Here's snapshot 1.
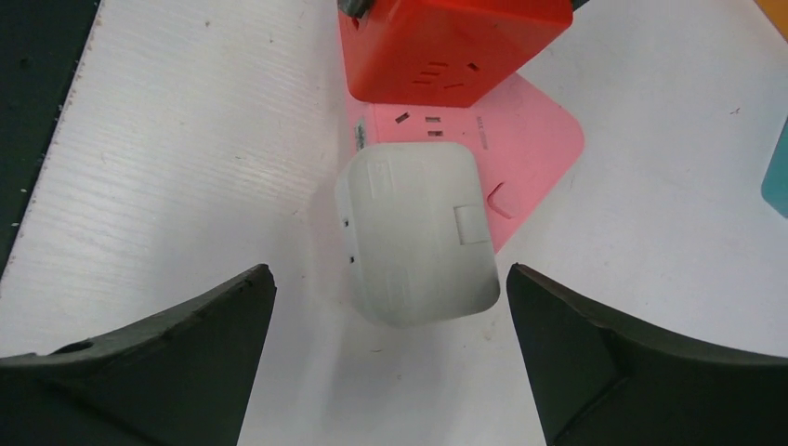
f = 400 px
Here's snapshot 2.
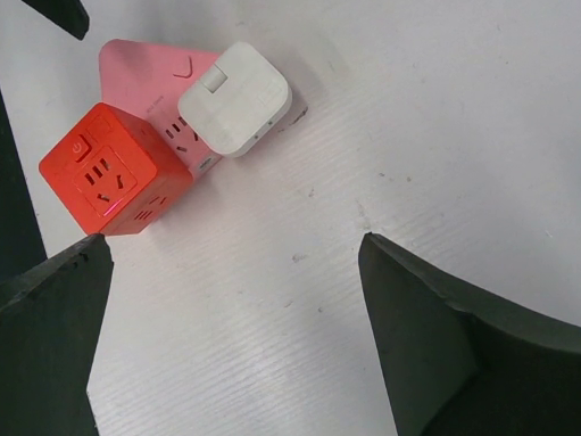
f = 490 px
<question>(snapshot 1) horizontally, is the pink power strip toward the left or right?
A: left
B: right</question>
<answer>B</answer>
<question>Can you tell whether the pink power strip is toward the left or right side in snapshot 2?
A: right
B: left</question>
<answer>B</answer>
